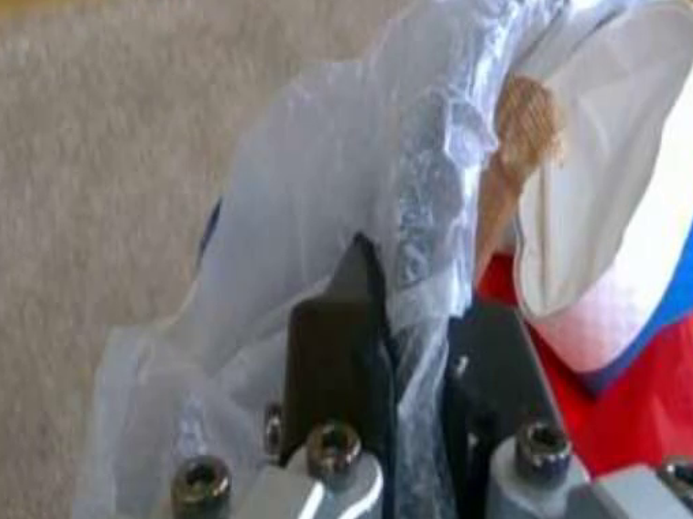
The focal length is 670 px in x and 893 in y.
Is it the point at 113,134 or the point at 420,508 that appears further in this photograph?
the point at 113,134

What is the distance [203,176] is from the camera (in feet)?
2.017

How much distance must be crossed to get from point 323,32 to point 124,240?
0.349 m

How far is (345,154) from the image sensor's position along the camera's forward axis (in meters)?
0.142

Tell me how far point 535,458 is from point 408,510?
0.022 meters

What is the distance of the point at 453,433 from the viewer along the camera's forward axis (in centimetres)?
10.2

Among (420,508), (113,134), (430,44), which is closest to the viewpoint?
(420,508)

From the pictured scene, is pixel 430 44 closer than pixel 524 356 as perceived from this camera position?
No

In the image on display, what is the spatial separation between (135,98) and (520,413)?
564mm

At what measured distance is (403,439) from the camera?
103 mm

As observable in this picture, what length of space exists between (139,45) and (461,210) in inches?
22.74

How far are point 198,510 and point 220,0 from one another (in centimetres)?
67.6

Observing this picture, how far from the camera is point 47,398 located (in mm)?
465

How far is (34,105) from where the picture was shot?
54.4cm

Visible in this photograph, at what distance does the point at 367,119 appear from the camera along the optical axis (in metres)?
0.141

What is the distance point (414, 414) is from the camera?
4.09 inches

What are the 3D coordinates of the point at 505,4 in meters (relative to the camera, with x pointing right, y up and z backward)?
(0.032, 0.039, -0.137)

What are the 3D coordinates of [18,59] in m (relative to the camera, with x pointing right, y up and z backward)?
(-0.275, 0.126, -0.552)

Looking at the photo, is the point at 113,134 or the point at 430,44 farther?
the point at 113,134

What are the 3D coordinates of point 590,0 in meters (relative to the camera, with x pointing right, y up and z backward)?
(0.060, 0.048, -0.167)

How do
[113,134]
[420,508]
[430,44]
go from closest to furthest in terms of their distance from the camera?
[420,508] → [430,44] → [113,134]

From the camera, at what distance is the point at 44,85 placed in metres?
0.557

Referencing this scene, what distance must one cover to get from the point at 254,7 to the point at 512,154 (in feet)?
2.082
